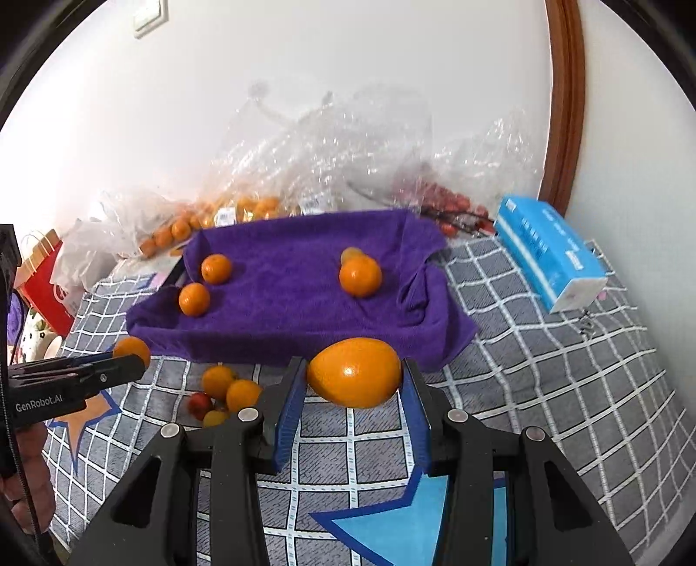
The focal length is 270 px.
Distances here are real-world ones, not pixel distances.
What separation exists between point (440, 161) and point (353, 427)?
16.46 inches

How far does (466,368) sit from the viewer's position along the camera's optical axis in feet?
0.691

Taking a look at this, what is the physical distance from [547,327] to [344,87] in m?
0.460

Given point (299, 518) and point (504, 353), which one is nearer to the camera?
point (299, 518)

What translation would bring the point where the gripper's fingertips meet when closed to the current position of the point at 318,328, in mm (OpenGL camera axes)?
(-35, 5, -128)

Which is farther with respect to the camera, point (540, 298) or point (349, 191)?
point (349, 191)

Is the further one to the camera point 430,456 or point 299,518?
point 299,518

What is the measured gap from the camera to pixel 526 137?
312 mm

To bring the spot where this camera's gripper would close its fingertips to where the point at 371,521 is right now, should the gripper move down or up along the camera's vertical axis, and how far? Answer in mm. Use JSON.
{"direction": "down", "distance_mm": 111}

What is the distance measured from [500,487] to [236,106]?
0.616m

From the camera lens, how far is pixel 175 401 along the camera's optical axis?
206mm

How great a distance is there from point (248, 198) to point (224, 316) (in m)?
0.233

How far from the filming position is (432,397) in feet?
0.286

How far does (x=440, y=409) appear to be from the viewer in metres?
0.081

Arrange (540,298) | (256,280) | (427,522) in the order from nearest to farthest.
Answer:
(427,522), (540,298), (256,280)

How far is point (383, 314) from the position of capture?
26.1cm

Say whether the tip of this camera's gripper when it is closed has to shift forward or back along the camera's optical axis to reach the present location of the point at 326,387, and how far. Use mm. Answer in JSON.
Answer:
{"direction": "back", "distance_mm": 22}

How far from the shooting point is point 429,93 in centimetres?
35.5

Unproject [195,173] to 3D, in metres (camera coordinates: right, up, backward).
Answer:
(-0.324, 0.254, -0.443)

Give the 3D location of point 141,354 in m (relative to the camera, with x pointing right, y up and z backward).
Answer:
(-0.153, -0.042, -0.146)

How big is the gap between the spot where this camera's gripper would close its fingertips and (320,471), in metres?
0.100

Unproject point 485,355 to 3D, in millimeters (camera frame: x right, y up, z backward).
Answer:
(119, -53, -217)

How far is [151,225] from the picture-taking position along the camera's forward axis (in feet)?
1.167

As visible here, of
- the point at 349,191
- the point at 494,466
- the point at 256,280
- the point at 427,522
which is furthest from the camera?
the point at 349,191

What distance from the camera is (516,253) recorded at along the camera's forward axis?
0.286 meters

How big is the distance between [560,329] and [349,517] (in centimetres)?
26.1

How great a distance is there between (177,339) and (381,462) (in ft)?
0.717
